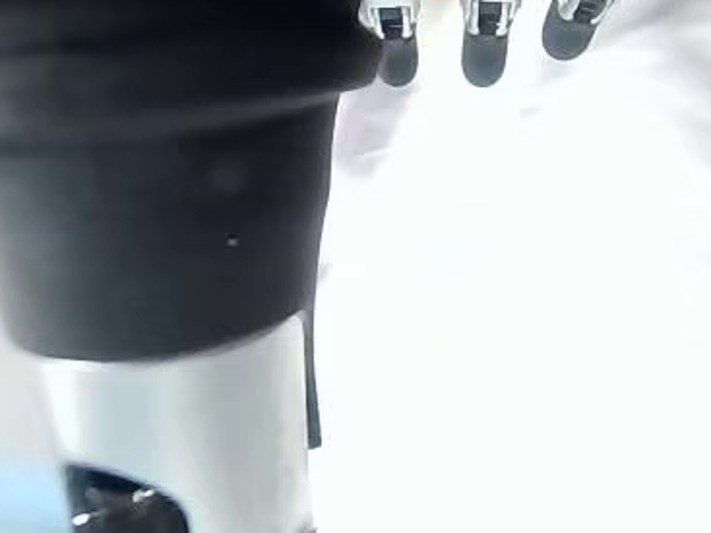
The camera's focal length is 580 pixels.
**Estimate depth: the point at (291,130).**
Maybe 56 millimetres.

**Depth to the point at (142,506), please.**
Depth: 65 millimetres.

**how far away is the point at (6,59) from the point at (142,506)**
Around 45 millimetres.

